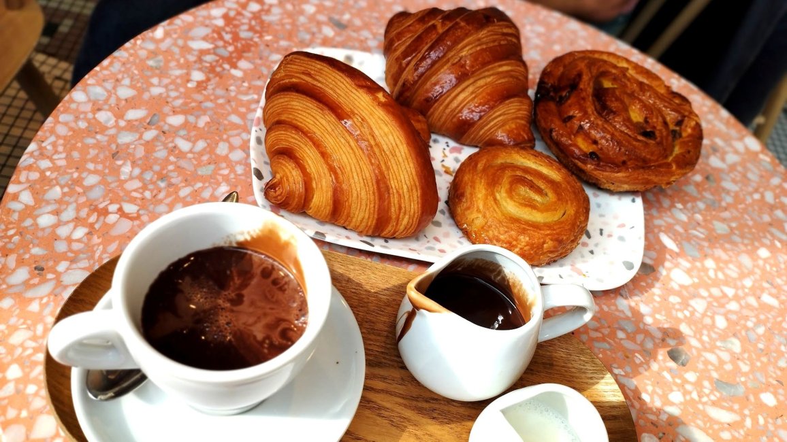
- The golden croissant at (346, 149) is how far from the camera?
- Around 0.505 meters
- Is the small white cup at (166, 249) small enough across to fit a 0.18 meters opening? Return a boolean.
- True
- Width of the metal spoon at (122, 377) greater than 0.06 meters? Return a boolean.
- False
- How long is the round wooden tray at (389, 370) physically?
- Around 0.288 meters
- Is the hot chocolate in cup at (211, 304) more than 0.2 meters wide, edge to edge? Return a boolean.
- False
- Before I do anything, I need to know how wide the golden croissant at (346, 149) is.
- Around 0.091 meters
